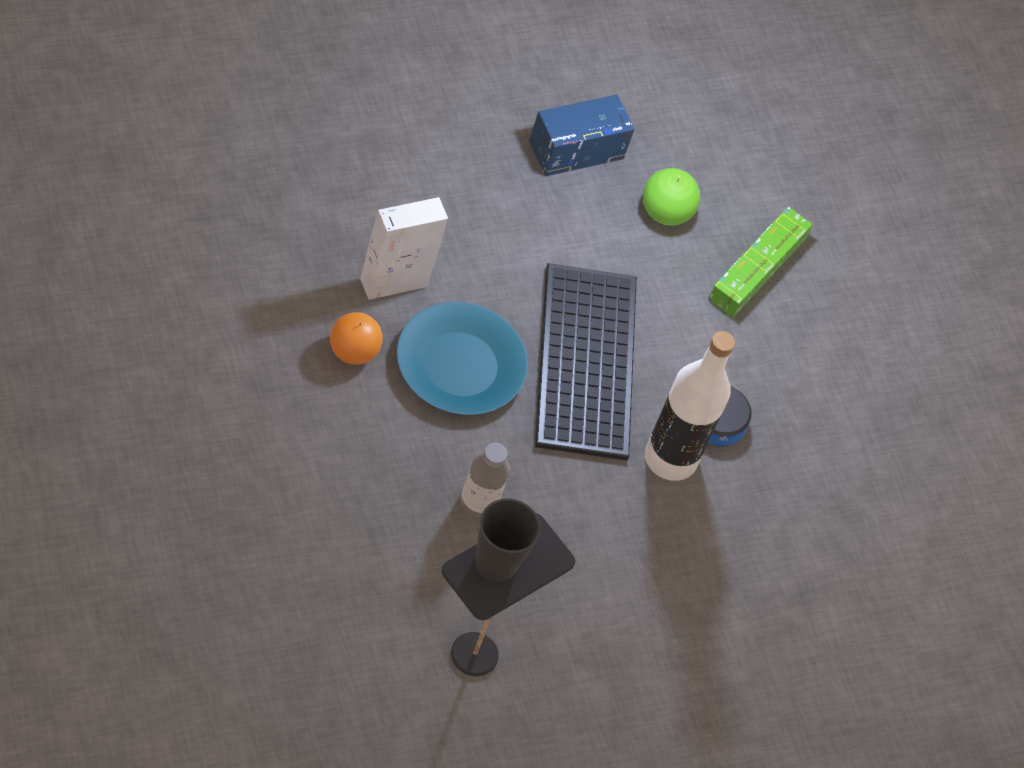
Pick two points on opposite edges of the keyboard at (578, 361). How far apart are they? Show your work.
Real span ~ 13.0 cm
Edge pixels: (540, 359), (632, 364)
Apparent span = sqrt((632 - 540)**2 + (364 - 359)**2) = 92 px
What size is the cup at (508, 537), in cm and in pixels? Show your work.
Real span ~ 10.4 cm
Edge pixels: (503, 580), (513, 499)
Apparent span = sqrt((513 - 503)**2 + (580 - 499)**2) = 82 px
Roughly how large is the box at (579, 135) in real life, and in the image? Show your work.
Real span ~ 14.9 cm
Edge pixels: (531, 146), (631, 124)
Apparent span = sqrt((631 - 531)**2 + (146 - 124)**2) = 102 px
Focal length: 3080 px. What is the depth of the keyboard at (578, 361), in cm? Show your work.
Depth = focal length * real span / apparent span = 3080 * 13.0 / 92 = 435.2 cm
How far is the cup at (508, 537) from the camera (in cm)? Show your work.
Depth = focal length * real span / apparent span = 3080 * 10.4 / 82 = 390.6 cm
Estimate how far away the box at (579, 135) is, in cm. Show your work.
Depth = focal length * real span / apparent span = 3080 * 14.9 / 102 = 449.9 cm
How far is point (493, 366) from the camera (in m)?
4.273
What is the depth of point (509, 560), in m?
3.744
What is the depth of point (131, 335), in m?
4.196
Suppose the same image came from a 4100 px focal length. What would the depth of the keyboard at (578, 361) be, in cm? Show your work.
Depth = focal length * real span / apparent span = 4100 * 13.0 / 92 = 579.3 cm
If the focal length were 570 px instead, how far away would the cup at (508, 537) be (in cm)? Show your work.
Depth = focal length * real span / apparent span = 570 * 10.4 / 82 = 72.3 cm
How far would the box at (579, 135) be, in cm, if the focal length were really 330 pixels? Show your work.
Depth = focal length * real span / apparent span = 330 * 14.9 / 102 = 48.2 cm
